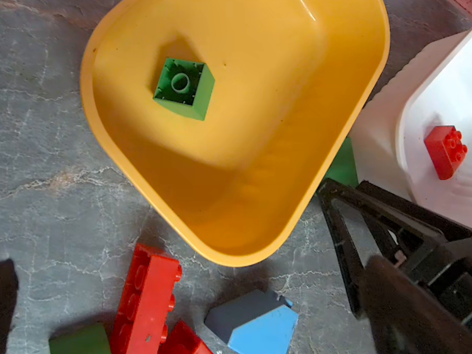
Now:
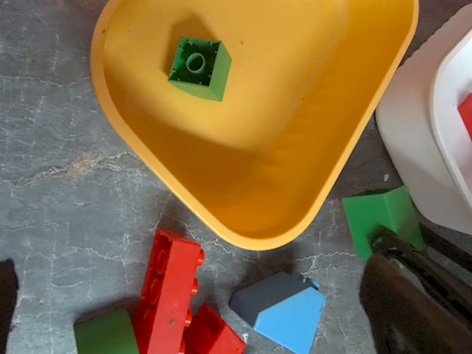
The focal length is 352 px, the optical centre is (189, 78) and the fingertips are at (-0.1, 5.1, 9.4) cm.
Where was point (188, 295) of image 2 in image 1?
[165, 311]
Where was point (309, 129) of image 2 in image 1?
[286, 151]
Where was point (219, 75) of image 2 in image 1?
[202, 95]
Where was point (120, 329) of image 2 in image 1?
[96, 344]
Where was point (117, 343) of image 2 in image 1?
out of view
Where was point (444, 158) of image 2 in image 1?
[411, 185]
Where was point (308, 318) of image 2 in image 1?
[281, 336]
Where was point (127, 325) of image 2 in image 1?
[103, 340]
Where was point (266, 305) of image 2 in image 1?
[240, 322]
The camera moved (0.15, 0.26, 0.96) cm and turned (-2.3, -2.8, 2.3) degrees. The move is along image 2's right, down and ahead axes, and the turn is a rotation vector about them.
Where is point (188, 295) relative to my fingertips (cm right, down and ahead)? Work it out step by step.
In image 1: (165, 311)
Lens distortion: small
Corrected for the turn = (165, 311) rotated by (2.3, 2.8, -2.3) degrees = (191, 291)
Shift in y = 291 − 295 = -4 px, too small to triangulate
Depth ≈ 20.6 cm
Right of the camera ≈ 0.0 cm
Down from the camera ≈ 12.0 cm
From the fingertips = (right, down, depth) − fingertips = (0.0, 12.0, 20.6) − (-0.1, 5.1, 9.4) = (0.1, 6.9, 11.2) cm
Between the fingers? no
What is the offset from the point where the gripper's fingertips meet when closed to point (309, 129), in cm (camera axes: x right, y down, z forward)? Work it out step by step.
In image 1: (286, 151)
Lens distortion: small
Corrected for the turn = (286, 151) rotated by (2.3, 2.8, -2.3) degrees = (307, 133)
Shift in y = 133 − 129 = 4 px, too small to triangulate
Depth ≈ 26.0 cm
Right of the camera ≈ 8.9 cm
Down from the camera ≈ 3.6 cm
From the fingertips = (right, down, depth) − fingertips = (8.9, 3.6, 26.0) − (-0.1, 5.1, 9.4) = (9.0, -1.5, 16.6) cm
Between the fingers? no
